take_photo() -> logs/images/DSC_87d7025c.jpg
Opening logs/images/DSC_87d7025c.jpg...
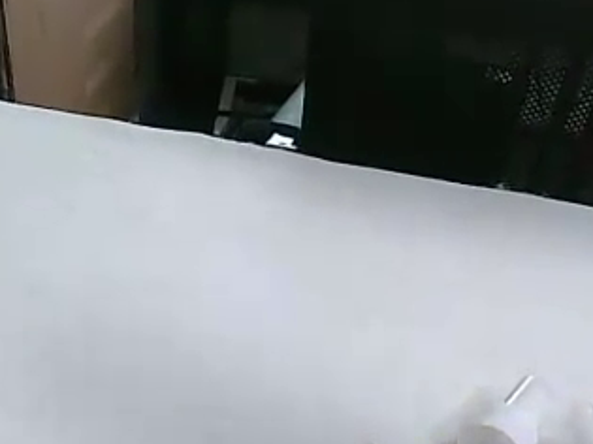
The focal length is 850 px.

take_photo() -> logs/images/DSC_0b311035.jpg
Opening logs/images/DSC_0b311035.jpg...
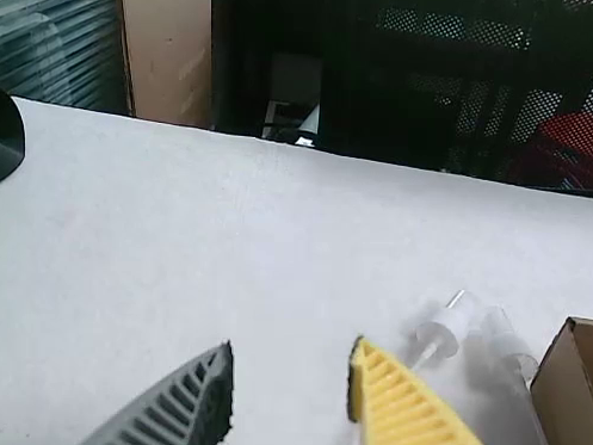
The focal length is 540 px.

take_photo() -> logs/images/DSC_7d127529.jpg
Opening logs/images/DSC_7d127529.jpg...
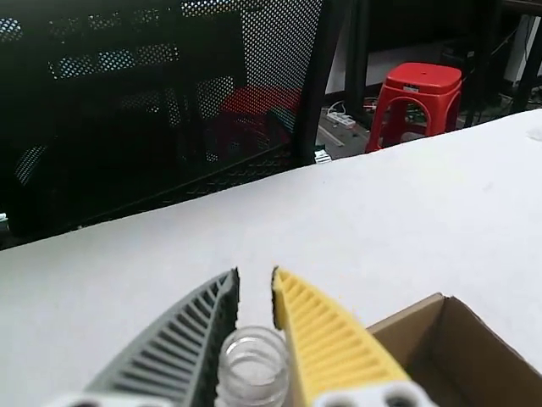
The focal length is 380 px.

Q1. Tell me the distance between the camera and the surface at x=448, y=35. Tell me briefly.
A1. Around 230.0cm.

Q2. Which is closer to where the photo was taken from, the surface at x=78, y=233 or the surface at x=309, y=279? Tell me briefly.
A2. The surface at x=309, y=279 is closer to the camera.

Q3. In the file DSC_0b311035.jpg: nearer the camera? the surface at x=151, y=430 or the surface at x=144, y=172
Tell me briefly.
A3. The surface at x=151, y=430, it seems.

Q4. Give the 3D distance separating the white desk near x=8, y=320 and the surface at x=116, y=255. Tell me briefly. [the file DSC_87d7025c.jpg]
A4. The distance is about 6.7cm.

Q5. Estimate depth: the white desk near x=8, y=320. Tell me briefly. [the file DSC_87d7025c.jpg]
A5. I'd say 35.1cm.

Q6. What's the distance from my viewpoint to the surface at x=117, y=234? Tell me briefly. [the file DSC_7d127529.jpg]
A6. 34.6cm from the camera.

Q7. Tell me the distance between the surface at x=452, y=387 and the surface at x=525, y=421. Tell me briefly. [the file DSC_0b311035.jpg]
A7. About 3.9cm, straight-line.

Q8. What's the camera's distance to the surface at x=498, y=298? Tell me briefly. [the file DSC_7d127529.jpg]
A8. Approximately 27.4cm.

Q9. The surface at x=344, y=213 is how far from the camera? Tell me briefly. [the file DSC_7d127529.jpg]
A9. 35.7cm, roughly.

